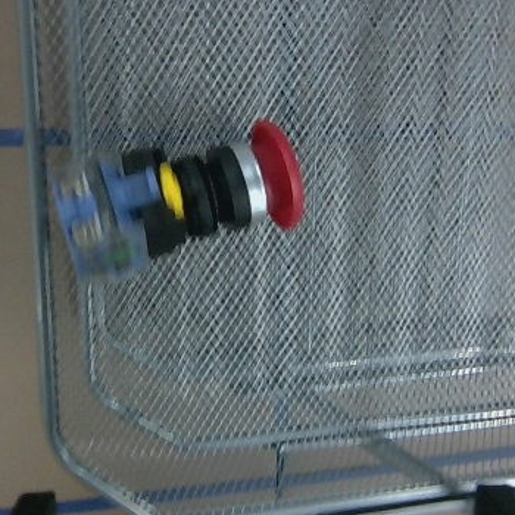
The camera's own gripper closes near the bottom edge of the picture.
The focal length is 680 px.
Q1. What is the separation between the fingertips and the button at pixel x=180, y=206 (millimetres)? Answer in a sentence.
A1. I estimate 198mm.

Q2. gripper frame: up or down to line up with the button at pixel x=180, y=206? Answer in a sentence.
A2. Move the gripper up.

